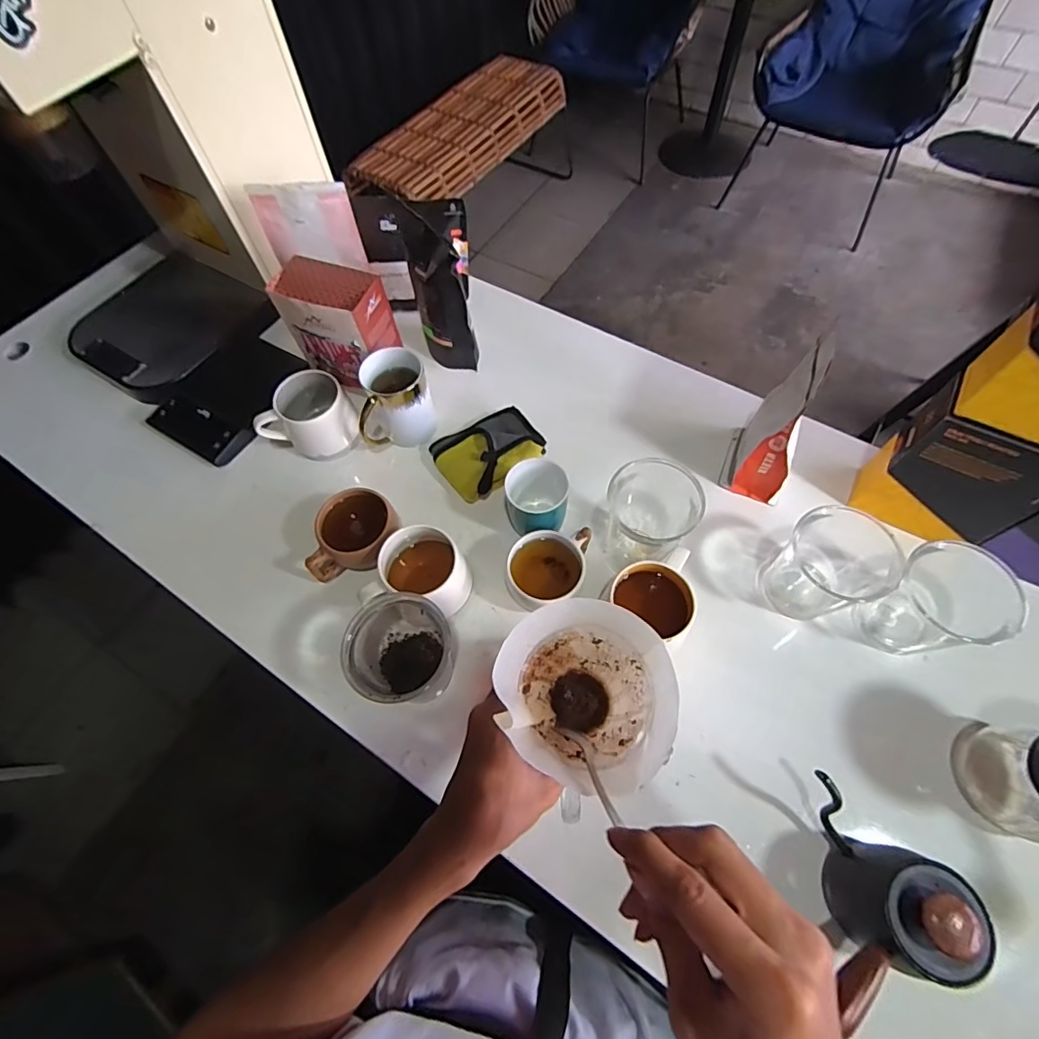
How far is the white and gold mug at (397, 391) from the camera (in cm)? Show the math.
Edge pixels: (399, 346), (399, 447)
Actual size ≈ 11.8 cm
Apparent size = 447 − 346 = 101 px
Focal length ≈ 510 px
Distance = focal length × actual size / apparent size = 510 × 11.8 / 101 = 59.6 cm
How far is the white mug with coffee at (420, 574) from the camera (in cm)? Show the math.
Edge pixels: (380, 548), (471, 589)
Actual size ≈ 10.4 cm
Apparent size = √((471 − 380)² + (589 − 548)²) = 100 px
Distance = focal length × actual size / apparent size = 510 × 10.4 / 100 = 53.0 cm
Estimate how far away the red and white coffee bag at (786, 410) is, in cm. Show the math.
Edge pixels: (823, 337), (758, 502)
Actual size ≈ 18.2 cm
Apparent size = √((823 − 758)² + (502 − 337)²) = 177 px
Distance = focal length × actual size / apparent size = 510 × 18.2 / 177 = 52.4 cm
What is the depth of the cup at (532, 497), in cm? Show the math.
Edge pixels: (535, 458), (535, 531)
Actual size ≈ 8.0 cm
Apparent size = 531 − 458 = 73 px
Distance = focal length × actual size / apparent size = 510 × 8.0 / 73 = 55.9 cm
